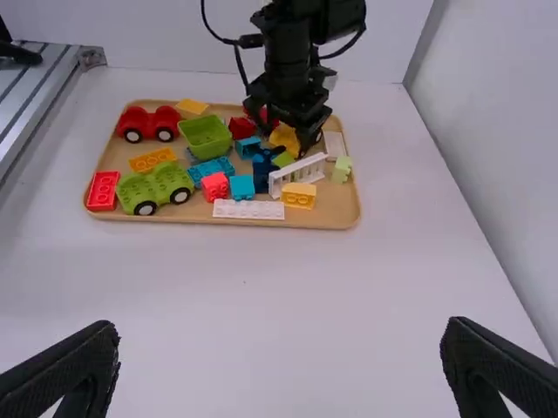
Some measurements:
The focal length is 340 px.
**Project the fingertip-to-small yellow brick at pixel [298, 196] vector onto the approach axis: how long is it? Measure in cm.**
36.7 cm.

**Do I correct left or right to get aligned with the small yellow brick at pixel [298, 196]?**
Right.

